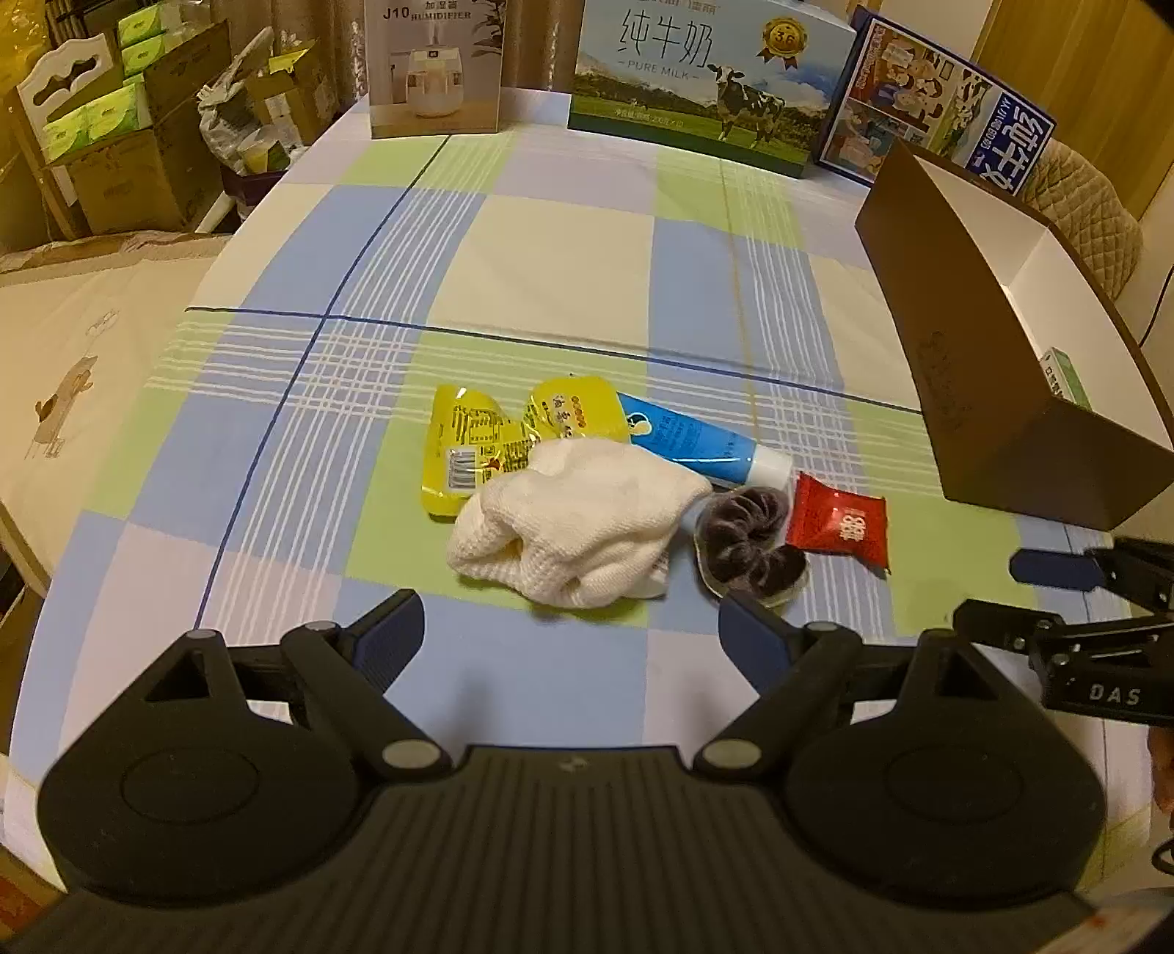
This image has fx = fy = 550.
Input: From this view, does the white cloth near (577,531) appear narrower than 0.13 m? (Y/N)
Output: Y.
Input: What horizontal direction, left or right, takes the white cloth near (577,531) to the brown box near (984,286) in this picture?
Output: Right.
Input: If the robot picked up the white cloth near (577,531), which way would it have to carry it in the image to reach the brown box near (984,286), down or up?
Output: Up.
